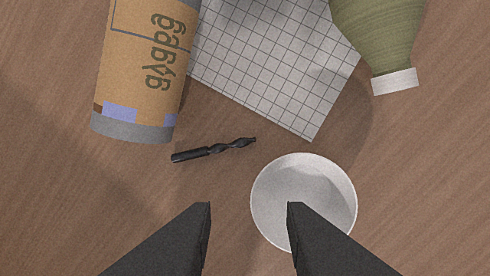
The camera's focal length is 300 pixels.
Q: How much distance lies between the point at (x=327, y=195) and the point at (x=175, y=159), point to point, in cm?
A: 14.5 centimetres
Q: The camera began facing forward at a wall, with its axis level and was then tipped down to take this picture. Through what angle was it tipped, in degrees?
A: 77 degrees
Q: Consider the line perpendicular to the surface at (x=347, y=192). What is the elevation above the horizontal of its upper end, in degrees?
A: 21 degrees
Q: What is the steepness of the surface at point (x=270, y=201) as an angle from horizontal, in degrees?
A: 59 degrees
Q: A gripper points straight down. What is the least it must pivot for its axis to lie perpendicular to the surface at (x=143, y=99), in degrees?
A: 35 degrees
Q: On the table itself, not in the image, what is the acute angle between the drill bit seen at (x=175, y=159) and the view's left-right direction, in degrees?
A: 15 degrees
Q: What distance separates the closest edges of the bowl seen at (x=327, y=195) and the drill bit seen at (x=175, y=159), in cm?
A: 3.0 centimetres
